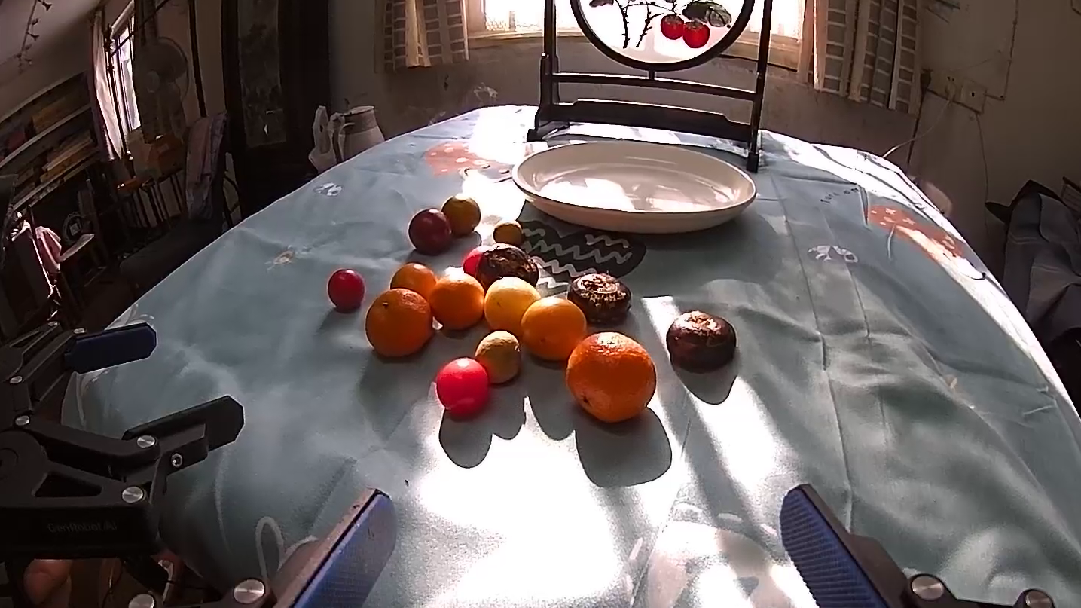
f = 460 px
A mislabeled point sits on the red fruit seen at (460, 382) although it was supposed to mark the dark wrinkled fruit seen at (699, 338). Is the mistake an offset to the left or right?
=> left
Suppose wrapping paper unrolled sideways across the frame reached the red fruit seen at (460, 382) first and the dark wrinkled fruit seen at (699, 338) second. Which edge, right or left, did it start at?
=> left
